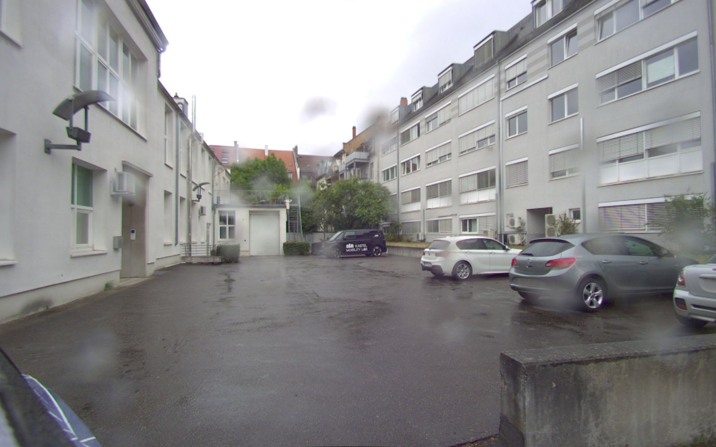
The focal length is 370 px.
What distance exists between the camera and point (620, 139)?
16936 mm

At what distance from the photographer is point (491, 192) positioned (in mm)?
25471

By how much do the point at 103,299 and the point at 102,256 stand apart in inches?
66.3

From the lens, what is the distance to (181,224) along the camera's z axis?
20.7 m

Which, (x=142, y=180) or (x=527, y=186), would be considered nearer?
(x=142, y=180)

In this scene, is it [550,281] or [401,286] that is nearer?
[550,281]

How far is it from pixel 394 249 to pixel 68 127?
21921 millimetres

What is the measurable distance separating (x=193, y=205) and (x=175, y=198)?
16.3 feet

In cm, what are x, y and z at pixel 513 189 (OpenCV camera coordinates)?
(1006, -196, 2320)

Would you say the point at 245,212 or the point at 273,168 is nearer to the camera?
the point at 245,212

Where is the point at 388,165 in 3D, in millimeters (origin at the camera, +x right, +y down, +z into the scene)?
(4060, -6208, 41908)

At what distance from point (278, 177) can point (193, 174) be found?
37.9 meters

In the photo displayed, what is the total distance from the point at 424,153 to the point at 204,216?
780 inches

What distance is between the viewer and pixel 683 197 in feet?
41.0

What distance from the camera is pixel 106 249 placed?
32.2 feet

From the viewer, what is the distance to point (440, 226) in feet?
104

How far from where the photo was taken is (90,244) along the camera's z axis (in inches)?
379

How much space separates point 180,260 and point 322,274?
8.04 m

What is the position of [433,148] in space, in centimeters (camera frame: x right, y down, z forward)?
(709, -627, 3251)

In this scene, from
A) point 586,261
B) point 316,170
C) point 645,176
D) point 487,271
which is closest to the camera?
point 586,261

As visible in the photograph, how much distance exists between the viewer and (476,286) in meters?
11.8

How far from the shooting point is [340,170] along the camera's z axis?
184 ft

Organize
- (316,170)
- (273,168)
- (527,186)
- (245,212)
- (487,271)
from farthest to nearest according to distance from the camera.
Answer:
(316,170)
(273,168)
(245,212)
(527,186)
(487,271)
